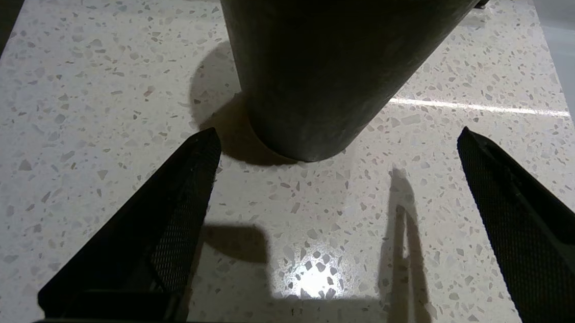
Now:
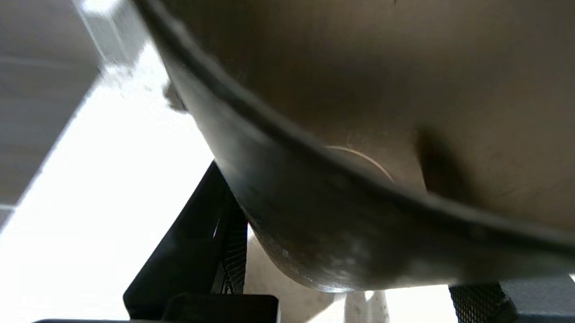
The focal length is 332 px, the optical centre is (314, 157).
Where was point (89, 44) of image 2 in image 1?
out of view
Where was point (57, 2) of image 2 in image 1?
out of view
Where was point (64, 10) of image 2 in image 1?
out of view
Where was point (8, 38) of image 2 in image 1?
out of view
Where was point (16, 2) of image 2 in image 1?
out of view
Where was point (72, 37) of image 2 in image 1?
out of view
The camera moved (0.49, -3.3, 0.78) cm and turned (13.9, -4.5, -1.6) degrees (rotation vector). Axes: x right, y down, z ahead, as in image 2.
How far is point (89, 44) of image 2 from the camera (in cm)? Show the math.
Same point in image 1: out of view, so can't triangulate
Depth ≈ 20.8 cm
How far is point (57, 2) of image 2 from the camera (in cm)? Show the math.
Same point in image 1: out of view, so can't triangulate
Depth ≈ 18.5 cm
